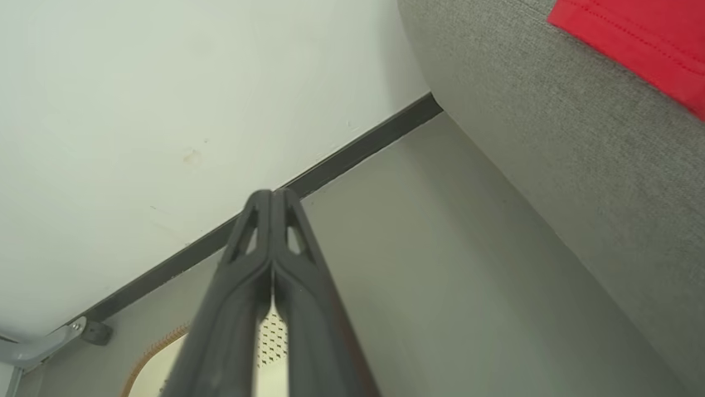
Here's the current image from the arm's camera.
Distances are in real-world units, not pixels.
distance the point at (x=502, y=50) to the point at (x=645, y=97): 4 inches
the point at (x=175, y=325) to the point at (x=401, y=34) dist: 25 inches
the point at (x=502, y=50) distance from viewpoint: 12 inches
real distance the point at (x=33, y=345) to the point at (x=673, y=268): 41 inches
